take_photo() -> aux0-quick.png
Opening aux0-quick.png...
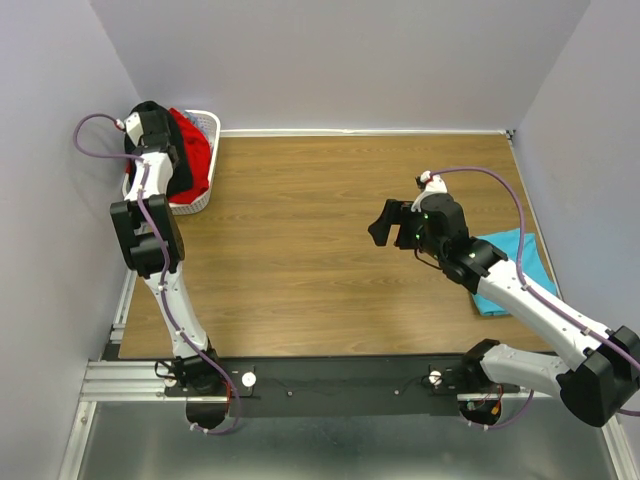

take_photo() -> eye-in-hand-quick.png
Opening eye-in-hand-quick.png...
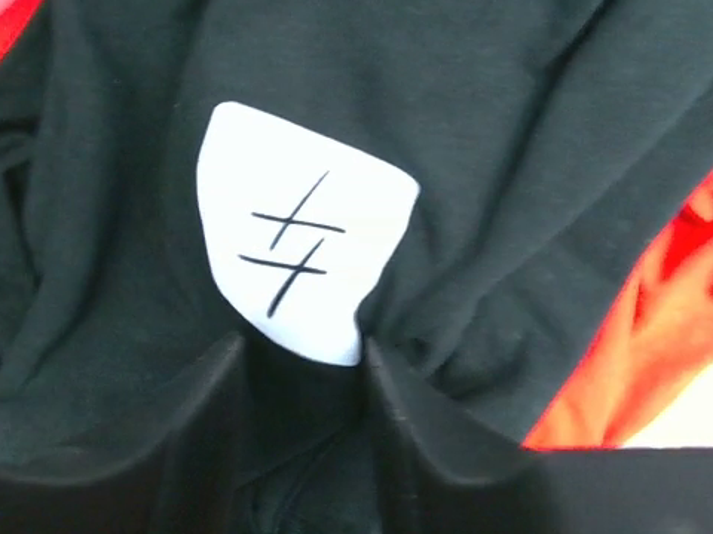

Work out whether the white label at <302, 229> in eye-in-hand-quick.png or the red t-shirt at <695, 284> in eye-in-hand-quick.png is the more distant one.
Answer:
The red t-shirt
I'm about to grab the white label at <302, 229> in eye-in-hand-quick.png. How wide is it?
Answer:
4.1cm
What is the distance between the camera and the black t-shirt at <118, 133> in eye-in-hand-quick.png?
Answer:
12.7cm
